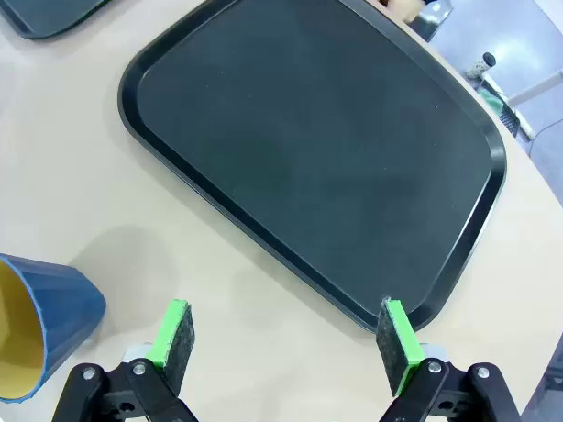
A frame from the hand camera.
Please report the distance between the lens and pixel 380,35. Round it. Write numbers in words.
Thirty-one centimetres
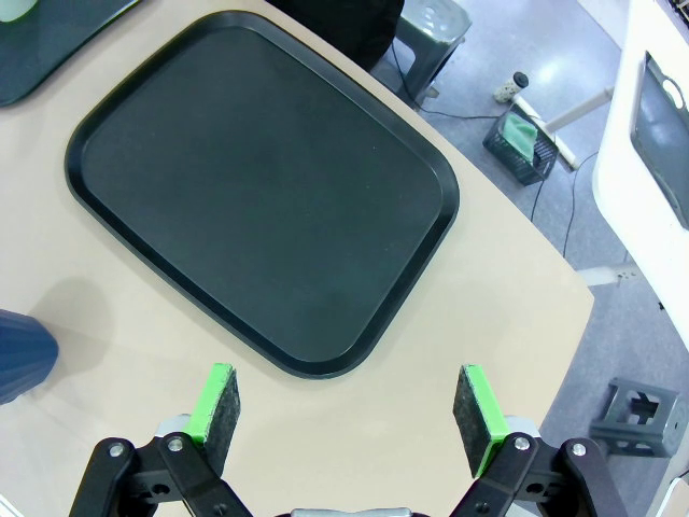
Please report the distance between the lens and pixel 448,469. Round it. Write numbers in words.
Thirty-six centimetres
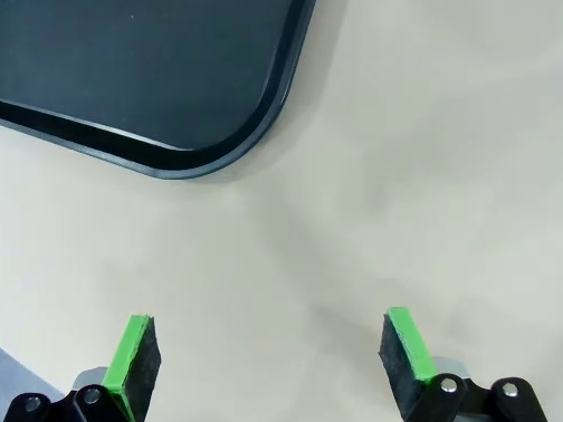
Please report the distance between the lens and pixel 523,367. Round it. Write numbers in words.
Eighteen centimetres
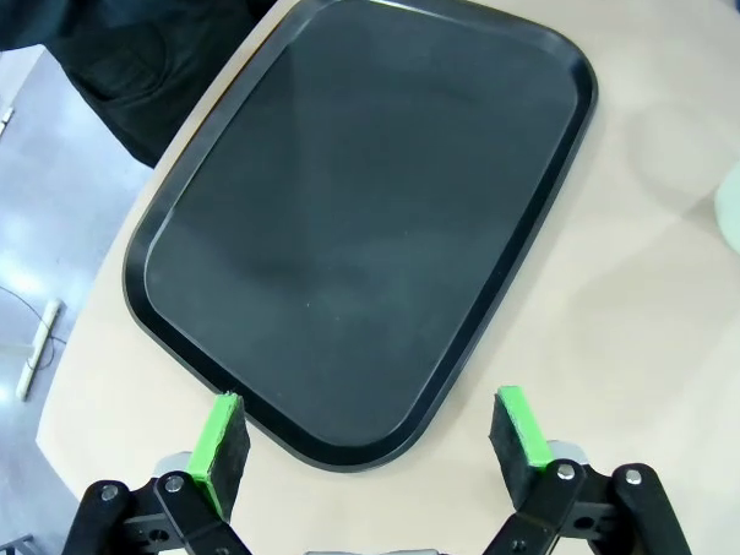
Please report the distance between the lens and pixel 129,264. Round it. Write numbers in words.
Thirty-two centimetres
